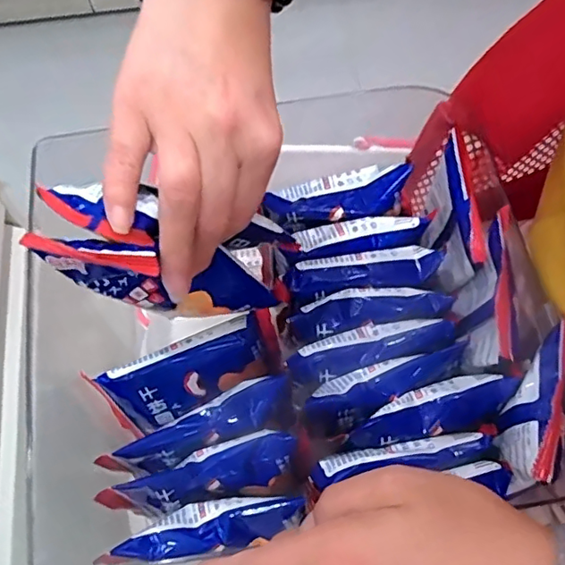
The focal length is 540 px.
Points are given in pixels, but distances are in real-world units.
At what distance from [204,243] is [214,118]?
0.167 feet

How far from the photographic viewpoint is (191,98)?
0.24 metres

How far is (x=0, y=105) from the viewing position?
125.7 cm

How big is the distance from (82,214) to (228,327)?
0.10 meters

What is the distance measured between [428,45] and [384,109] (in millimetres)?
158

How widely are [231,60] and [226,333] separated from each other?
140 mm

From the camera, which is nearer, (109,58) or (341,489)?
(341,489)

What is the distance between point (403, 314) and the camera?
327 millimetres

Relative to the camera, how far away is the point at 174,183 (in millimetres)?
238

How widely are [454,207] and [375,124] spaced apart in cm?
114.3

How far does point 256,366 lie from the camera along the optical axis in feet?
1.09

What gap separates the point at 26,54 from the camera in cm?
127.6

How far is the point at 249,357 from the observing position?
327mm

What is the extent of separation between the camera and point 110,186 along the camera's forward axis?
0.24 metres

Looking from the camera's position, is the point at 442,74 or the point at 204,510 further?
the point at 442,74

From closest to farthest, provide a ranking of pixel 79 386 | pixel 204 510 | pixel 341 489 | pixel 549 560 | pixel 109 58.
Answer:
pixel 549 560 < pixel 341 489 < pixel 204 510 < pixel 79 386 < pixel 109 58

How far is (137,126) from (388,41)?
122.5 cm

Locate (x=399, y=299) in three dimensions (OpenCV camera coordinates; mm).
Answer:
(70, 14, 326)

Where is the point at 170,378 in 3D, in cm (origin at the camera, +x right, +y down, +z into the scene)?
(-6.6, 6.0, 31.5)

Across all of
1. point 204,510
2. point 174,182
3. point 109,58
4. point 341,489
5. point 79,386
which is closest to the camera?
point 341,489

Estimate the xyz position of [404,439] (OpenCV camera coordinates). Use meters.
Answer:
(0.068, 0.090, 0.290)

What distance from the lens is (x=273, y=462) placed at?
0.941 ft

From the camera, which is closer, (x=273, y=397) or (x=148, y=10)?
(x=148, y=10)
